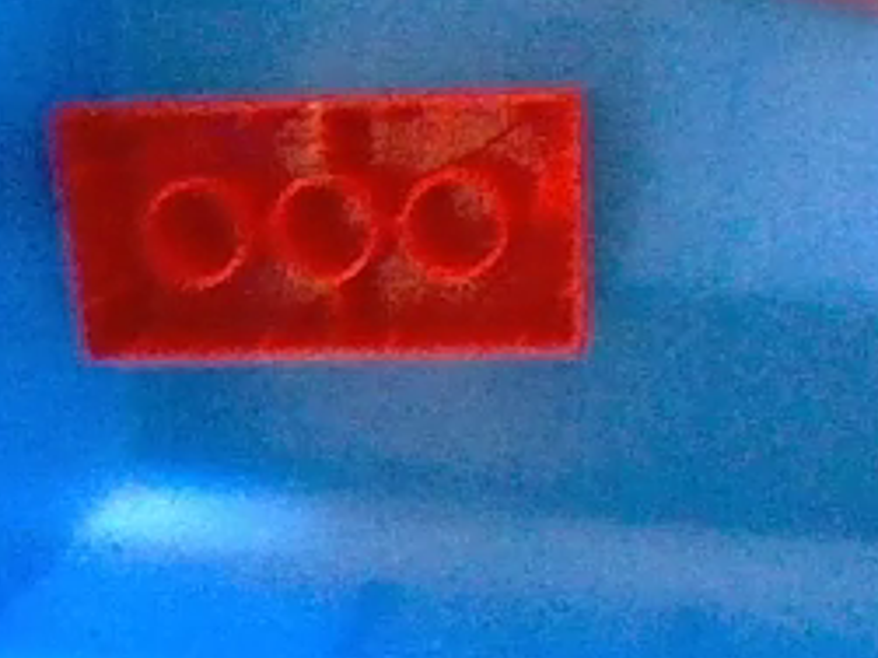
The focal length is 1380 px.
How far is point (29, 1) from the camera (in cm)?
16.0
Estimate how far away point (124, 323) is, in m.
0.174
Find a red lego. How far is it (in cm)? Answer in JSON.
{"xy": [341, 225], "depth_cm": 17.0}
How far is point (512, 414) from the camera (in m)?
0.196
